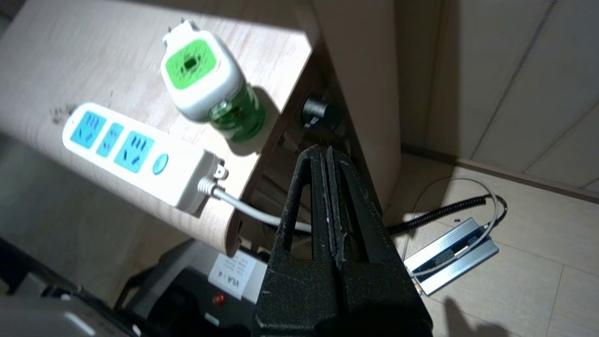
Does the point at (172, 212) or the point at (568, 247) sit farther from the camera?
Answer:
the point at (568, 247)
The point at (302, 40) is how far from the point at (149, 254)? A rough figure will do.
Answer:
approximately 1.13 m
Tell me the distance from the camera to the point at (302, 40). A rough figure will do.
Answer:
approximately 0.31 m
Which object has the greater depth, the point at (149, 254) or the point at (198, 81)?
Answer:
the point at (149, 254)
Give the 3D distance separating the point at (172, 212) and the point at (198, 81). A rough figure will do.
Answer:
approximately 0.14 m
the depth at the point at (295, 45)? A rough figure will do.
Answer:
approximately 0.31 m
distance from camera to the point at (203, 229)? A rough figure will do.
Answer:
approximately 0.29 m
